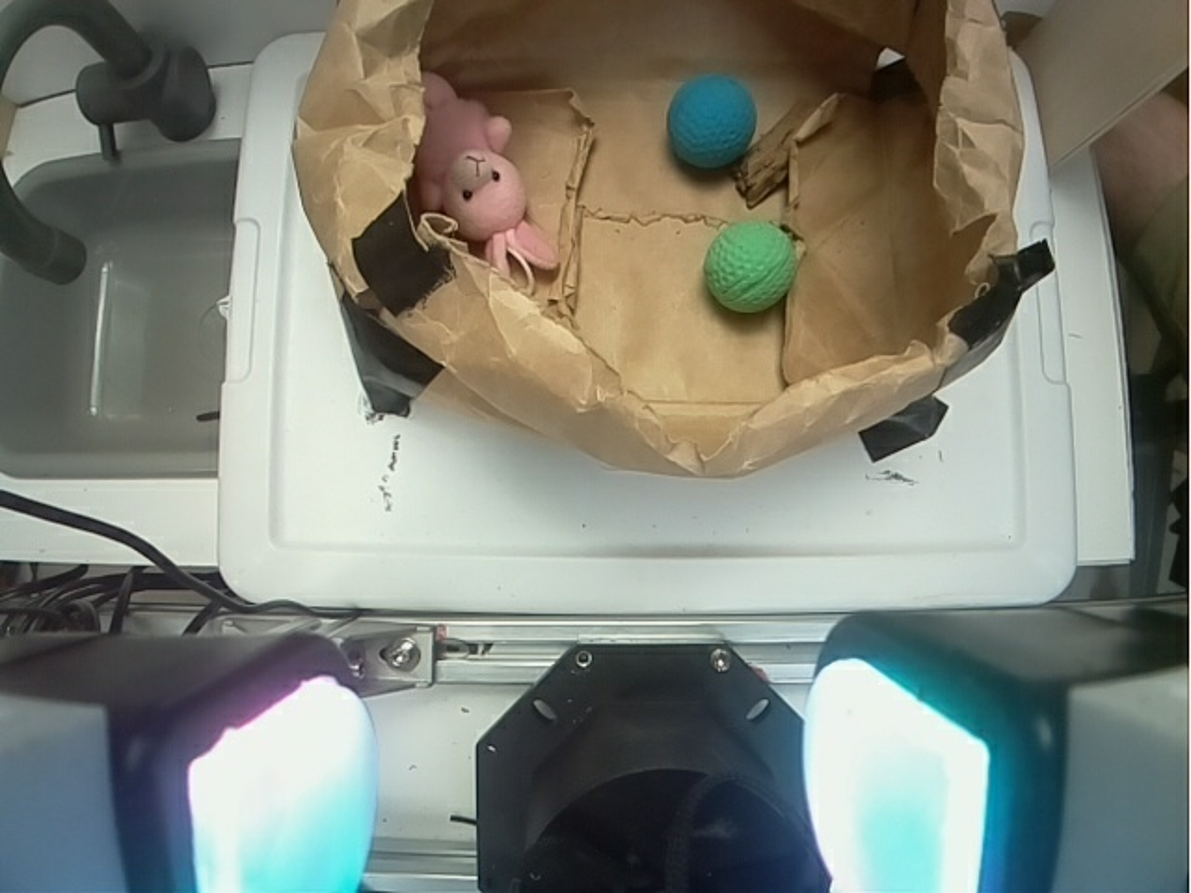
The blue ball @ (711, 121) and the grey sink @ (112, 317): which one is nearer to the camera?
The blue ball.
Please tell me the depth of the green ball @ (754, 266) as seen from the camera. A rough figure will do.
26 cm.
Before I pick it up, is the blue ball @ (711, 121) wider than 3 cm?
Yes.
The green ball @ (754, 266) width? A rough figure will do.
4 cm.
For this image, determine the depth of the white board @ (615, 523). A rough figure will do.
29 cm.
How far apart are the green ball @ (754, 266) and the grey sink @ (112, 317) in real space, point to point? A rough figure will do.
34 cm.
